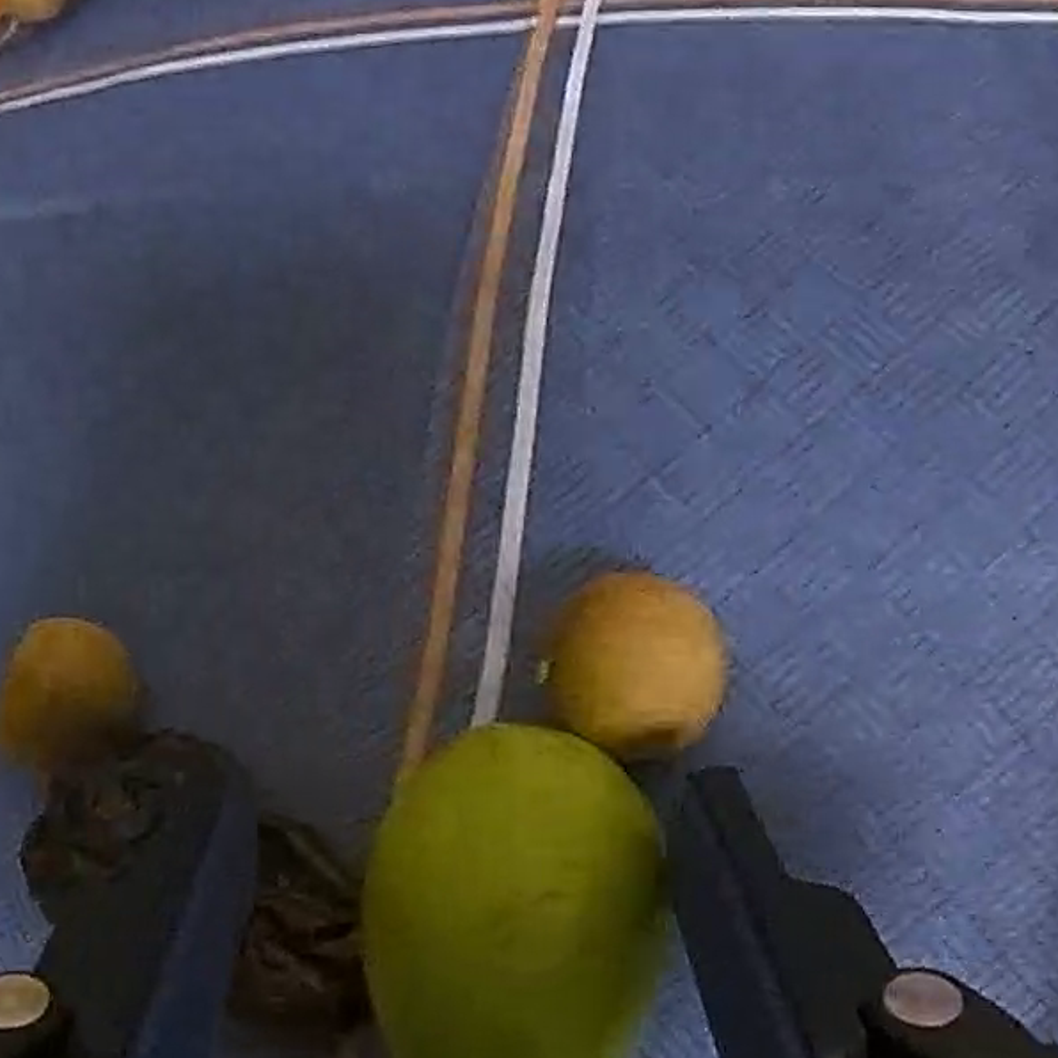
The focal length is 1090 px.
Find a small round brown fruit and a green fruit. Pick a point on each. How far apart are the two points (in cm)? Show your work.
Small round brown fruit: pixel (638, 645), depth ~ 13.4 cm
Green fruit: pixel (510, 918), depth ~ 11.1 cm
Difference across the image ~ 3.2 cm
Depth difference = 13.4 - 11.1 = 2.3 cm
Straight-line distance = sqrt(difference across the image**2 + depth difference**2) = sqrt(3.2**2 + 2.3**2) = 3.9 cm
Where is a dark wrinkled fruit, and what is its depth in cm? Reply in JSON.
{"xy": [302, 973], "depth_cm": 13.0}
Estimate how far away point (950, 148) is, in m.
0.172
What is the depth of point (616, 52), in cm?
20.8
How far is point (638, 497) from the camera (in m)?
0.162
